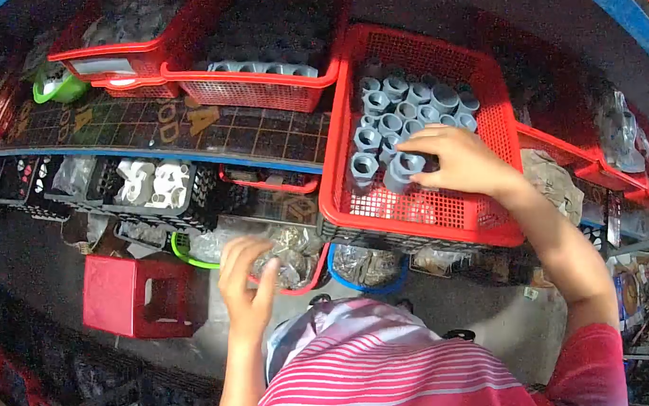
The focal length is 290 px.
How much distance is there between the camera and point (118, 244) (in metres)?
1.183

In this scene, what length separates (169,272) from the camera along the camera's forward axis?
1.070 m

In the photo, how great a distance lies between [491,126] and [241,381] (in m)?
0.517

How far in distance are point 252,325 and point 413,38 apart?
1.612ft

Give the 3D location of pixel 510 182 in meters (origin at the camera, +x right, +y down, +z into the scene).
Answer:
(0.196, -0.025, 0.265)

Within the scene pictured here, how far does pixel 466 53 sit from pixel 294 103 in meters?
0.315

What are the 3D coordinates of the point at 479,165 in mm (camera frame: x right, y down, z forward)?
(161, -42, 275)

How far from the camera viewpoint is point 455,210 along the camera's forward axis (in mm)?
438

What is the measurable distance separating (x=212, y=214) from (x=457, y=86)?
0.702 metres

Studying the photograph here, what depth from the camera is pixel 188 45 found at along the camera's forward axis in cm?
42.5

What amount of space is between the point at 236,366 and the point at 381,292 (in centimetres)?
98.3

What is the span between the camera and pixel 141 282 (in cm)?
85.8

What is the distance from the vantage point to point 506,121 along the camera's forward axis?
1.243 feet

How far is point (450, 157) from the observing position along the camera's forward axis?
288 millimetres

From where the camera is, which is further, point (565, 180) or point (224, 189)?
point (224, 189)

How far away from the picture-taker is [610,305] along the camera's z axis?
20.9cm

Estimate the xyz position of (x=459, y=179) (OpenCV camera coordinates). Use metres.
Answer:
(0.144, -0.027, 0.290)

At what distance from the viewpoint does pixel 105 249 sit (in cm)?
109.4

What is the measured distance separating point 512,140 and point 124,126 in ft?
2.255
